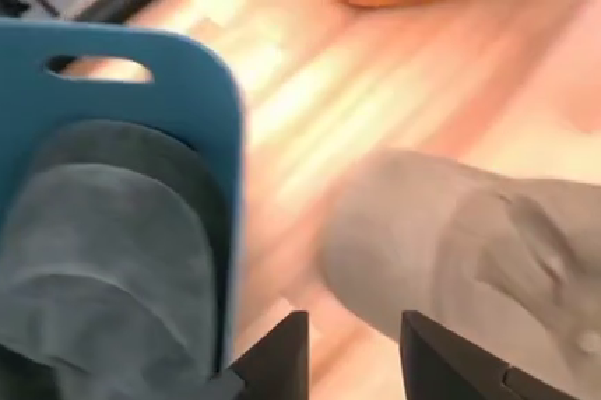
The lateral offset of the grey-green hat at (104, 266) from the gripper fingertips is 12.4 cm to the left.
The along-axis distance from the fingertips to the grey-green hat at (104, 266) works out to 12.9 cm.
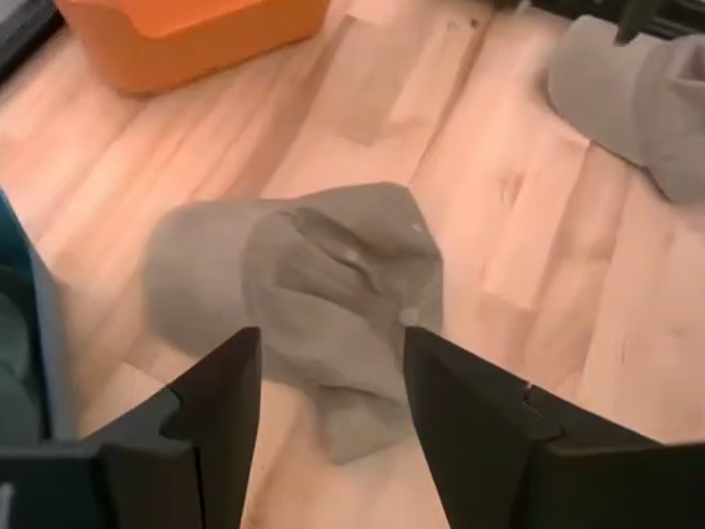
The along-axis distance from the fingertips to the hat at (310, 287) works out to 21.5 cm.
